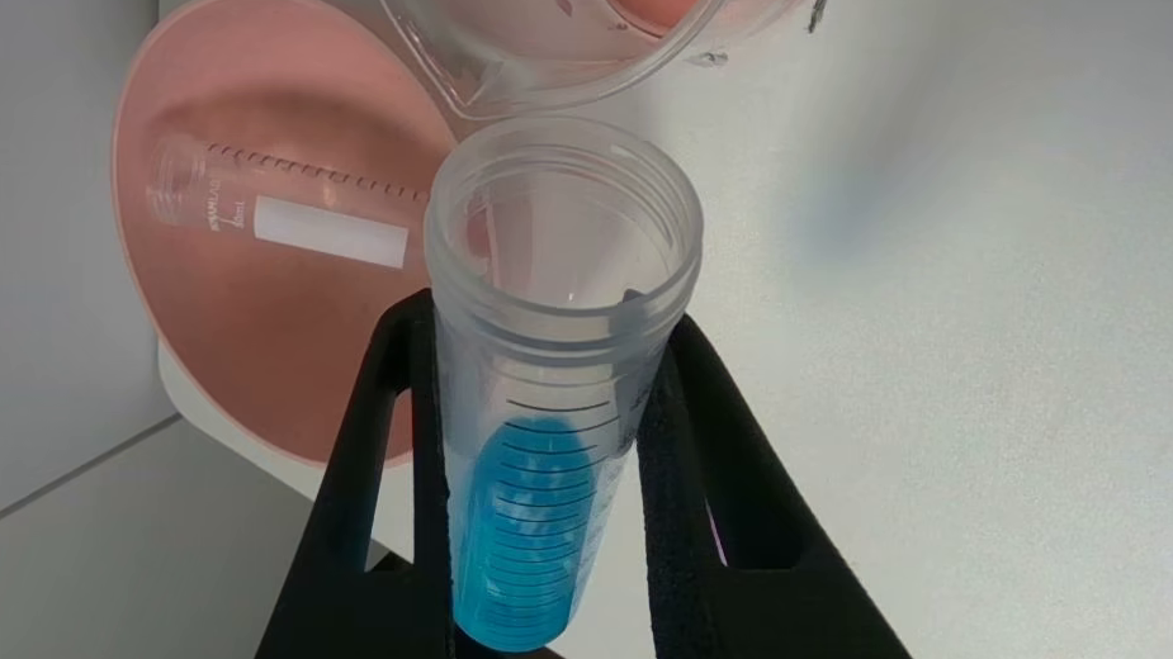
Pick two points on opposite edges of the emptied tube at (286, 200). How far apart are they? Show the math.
True span ≈ 2.8 cm
Edges: (278, 243), (295, 161)
Span in the image = √((295 - 278)² + (243 - 161)²) = 84 px
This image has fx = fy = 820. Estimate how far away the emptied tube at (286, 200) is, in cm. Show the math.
Distance from the camera = focal length × true span / span in the image = 820 × 2.8 / 84 = 27.3 cm
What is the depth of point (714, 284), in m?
0.263
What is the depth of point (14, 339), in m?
0.345
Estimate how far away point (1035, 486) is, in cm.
23.6
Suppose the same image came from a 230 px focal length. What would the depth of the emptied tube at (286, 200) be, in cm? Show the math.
Distance from the camera = focal length × true span / span in the image = 230 × 2.8 / 84 = 7.7 cm
